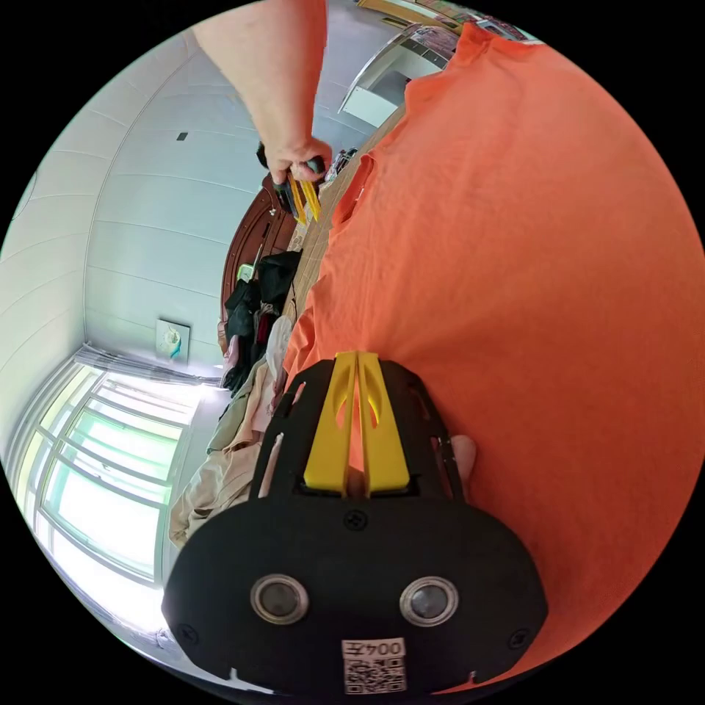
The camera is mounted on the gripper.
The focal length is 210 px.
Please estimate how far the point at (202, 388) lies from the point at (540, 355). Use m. 3.478 m.
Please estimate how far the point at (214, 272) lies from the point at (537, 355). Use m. 2.961 m.
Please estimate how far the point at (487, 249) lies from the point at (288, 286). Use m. 1.610 m.
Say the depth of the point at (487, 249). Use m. 0.113 m.
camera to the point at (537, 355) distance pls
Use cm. 7.9 cm.
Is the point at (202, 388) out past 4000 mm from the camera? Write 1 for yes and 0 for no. 0
